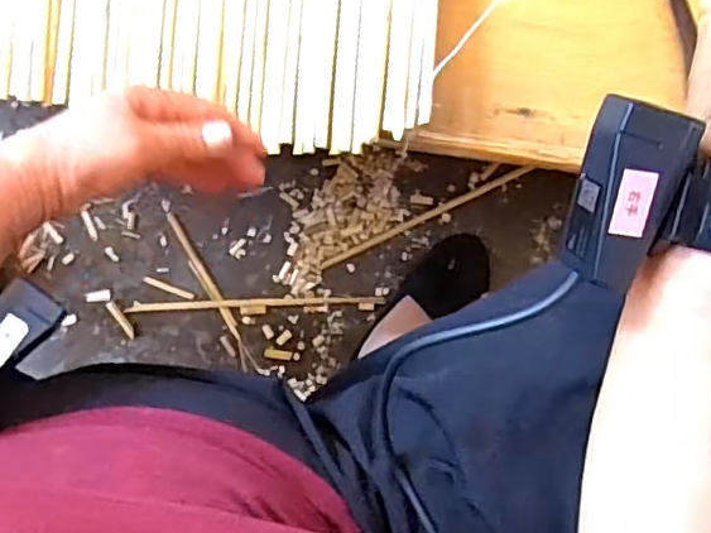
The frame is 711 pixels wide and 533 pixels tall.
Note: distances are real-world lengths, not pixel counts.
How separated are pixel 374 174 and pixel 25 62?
0.375 m

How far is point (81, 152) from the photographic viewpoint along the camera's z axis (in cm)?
37.2

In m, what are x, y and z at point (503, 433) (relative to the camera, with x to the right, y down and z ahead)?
(0.074, 0.084, 0.359)

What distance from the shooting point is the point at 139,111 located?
1.288 feet

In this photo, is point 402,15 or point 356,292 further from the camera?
point 356,292

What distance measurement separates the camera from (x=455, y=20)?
49.5 centimetres

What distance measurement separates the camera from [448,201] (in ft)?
2.525

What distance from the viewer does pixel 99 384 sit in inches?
17.21

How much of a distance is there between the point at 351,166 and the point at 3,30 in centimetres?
36.8

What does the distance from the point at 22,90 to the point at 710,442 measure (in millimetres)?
452

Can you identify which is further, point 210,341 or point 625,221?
point 210,341

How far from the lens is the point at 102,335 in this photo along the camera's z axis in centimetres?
73.4

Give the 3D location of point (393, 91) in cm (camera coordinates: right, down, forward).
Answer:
(2.5, -11.8, 47.7)

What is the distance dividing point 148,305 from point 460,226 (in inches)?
13.33

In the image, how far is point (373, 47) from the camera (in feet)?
1.582

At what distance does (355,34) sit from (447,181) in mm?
308

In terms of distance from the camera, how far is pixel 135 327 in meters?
0.738

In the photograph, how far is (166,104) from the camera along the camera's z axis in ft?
1.325

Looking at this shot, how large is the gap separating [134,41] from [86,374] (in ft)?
0.745

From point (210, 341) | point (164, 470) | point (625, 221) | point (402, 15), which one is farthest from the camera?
point (210, 341)

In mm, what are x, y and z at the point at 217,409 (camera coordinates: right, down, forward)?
(-83, 86, 425)

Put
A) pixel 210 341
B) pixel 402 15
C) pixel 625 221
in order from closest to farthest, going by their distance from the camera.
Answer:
pixel 625 221 < pixel 402 15 < pixel 210 341
